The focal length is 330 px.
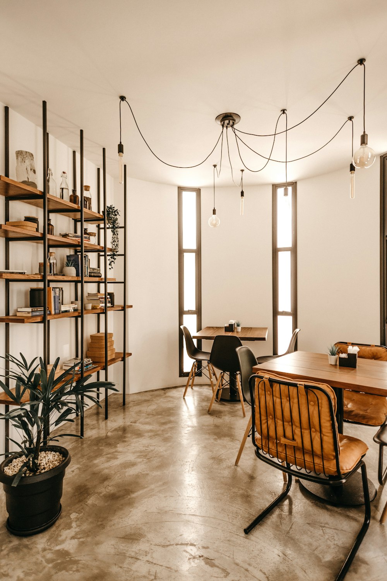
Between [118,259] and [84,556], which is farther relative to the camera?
[118,259]

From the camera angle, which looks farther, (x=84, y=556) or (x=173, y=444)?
(x=173, y=444)

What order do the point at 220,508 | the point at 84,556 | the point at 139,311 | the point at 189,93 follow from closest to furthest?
the point at 84,556 → the point at 220,508 → the point at 189,93 → the point at 139,311

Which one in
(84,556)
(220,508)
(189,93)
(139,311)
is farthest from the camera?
(139,311)

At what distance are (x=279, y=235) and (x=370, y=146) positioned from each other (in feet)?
5.52

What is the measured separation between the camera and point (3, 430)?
274cm

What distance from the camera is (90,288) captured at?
423cm

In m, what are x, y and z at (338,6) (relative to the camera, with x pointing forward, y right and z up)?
(1.83, 0.81, 1.59)

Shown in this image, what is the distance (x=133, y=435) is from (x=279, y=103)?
11.2 feet

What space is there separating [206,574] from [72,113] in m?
3.53

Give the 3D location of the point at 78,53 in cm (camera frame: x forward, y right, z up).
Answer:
(222, -78, 160)

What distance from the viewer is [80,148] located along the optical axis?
11.1ft

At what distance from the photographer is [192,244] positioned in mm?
5258

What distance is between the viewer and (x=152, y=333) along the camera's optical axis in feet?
16.2

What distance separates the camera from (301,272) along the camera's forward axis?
491 cm

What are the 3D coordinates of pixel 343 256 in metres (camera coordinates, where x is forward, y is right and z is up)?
(4.47, 2.04, 0.46)

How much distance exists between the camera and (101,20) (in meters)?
1.93

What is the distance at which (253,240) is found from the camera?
16.9 feet

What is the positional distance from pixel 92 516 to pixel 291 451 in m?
1.36

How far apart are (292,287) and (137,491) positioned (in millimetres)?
3598

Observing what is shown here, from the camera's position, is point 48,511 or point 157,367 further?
point 157,367

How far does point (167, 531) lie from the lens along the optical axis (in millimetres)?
1982

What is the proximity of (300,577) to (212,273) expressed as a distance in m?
3.98
